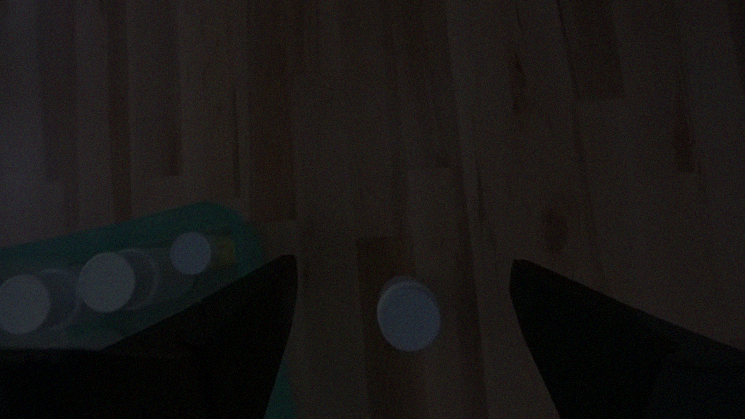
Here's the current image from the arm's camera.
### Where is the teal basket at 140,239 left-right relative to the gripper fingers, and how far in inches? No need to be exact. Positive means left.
6

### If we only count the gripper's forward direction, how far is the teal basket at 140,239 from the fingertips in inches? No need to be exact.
5

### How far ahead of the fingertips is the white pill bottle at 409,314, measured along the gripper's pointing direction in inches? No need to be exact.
4

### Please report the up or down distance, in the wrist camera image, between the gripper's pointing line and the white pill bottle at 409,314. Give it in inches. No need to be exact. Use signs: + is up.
-3

